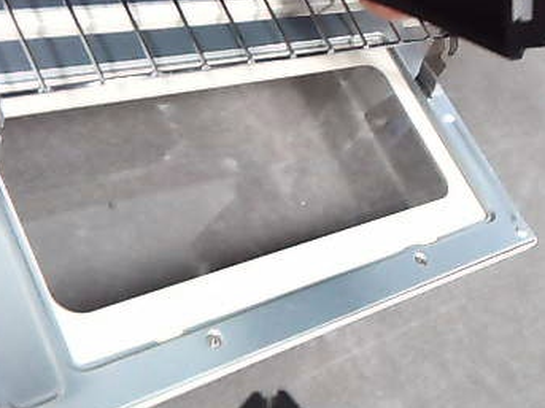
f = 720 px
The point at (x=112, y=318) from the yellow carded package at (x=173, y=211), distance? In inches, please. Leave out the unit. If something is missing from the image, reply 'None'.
None

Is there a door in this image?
yes

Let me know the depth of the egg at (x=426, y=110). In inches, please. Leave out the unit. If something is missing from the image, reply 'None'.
None

